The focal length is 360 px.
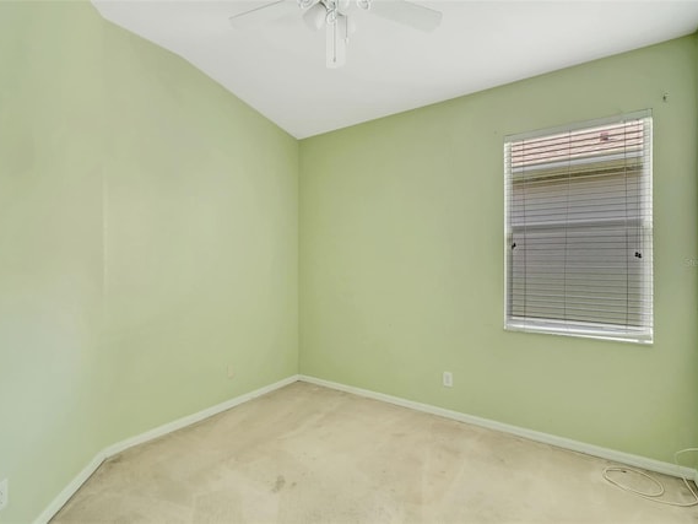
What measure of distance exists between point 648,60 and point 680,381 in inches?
74.3

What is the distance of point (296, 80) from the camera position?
2715 millimetres

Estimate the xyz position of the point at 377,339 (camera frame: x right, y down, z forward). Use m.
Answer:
(0.25, 0.71, 3.27)

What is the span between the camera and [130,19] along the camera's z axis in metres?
2.15

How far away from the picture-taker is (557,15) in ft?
6.36

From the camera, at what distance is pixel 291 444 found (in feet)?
7.87

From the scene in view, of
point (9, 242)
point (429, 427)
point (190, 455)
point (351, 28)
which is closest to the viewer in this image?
point (9, 242)

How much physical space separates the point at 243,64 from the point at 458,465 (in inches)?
121

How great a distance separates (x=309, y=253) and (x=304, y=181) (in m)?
0.76

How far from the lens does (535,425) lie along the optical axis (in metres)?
2.52

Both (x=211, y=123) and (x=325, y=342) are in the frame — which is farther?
(x=325, y=342)

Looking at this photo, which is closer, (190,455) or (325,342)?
(190,455)

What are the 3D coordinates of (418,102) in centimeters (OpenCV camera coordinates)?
(57, -131, 293)

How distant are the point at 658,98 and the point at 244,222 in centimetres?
299

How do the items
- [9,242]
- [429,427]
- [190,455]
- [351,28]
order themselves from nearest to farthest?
[9,242] < [351,28] < [190,455] < [429,427]

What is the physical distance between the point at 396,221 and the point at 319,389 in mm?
1791

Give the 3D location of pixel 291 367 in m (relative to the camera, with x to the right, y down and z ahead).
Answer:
(-0.61, 1.10, 3.68)

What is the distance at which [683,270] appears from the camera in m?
2.09

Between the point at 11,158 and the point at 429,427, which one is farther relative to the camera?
the point at 429,427

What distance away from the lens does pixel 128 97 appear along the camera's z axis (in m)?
2.28

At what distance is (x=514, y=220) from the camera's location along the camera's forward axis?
2637 millimetres

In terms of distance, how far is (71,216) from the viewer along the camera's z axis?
6.14ft

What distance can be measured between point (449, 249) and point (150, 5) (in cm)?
255
